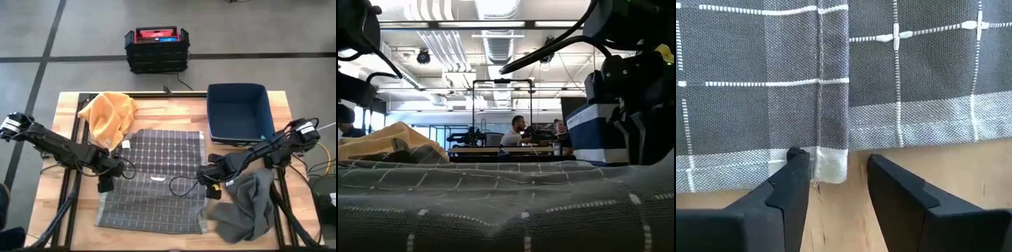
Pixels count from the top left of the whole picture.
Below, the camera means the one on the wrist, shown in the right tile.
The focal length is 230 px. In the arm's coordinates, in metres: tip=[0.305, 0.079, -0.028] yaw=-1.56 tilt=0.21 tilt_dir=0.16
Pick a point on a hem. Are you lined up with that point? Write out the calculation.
Hem: pixel (833, 165)
Spot straight below the gripper: (846, 165)
Offset right in the image ~ -0.006 m
Offset up in the image ~ 0.002 m
Image right, in the arm's axes = (cos(yaw), sin(yaw)) = (cos(-1.56), sin(-1.56)) = (0.011, -1.000)
Image up, in the arm's axes = (-sin(yaw), cos(yaw)) = (1.000, 0.011)
Move = offset right * image right + offset up * image up = -0.006 * (0.011, -1.000) + 0.002 * (1.000, 0.011) = (0.002, 0.006) m
Goal = tip + move = (0.305, 0.079) + (0.002, 0.006) = (0.307, 0.085) m
Distance to move = sqrt(0.002**2 + 0.006**2) = 0.006 m
Lined up (within 0.02 m)? 0.006 < 0.02, so yes
